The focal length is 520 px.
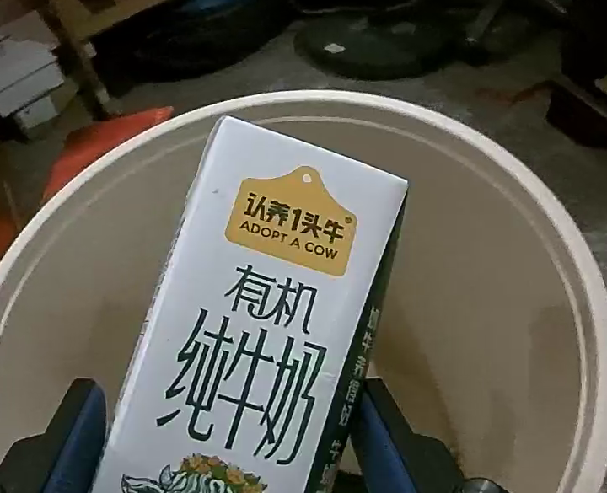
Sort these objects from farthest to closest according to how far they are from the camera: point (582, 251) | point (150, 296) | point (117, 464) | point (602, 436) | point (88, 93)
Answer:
1. point (88, 93)
2. point (150, 296)
3. point (582, 251)
4. point (602, 436)
5. point (117, 464)

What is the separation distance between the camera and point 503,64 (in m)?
0.982

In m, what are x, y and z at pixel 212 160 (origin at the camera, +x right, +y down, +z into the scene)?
(-0.020, -0.019, 0.111)

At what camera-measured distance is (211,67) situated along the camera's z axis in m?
1.075

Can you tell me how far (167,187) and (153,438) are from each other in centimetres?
18.9

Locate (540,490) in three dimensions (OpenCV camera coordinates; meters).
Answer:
(0.087, 0.084, 0.156)

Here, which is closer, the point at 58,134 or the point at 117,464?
the point at 117,464

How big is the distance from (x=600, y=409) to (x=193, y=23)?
3.415ft

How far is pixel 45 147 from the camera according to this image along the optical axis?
993 millimetres

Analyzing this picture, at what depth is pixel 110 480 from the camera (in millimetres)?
93

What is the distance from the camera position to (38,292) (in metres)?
0.228

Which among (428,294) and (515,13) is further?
(515,13)

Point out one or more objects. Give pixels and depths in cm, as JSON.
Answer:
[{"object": "cream bucket", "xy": [587, 336], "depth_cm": 16.7}, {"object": "white milk carton", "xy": [239, 385], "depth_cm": 10.2}]

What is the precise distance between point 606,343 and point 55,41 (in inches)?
44.38

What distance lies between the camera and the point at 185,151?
0.855 ft

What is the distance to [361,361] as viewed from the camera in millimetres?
110

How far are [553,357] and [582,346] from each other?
23 mm

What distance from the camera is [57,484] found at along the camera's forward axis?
75 millimetres
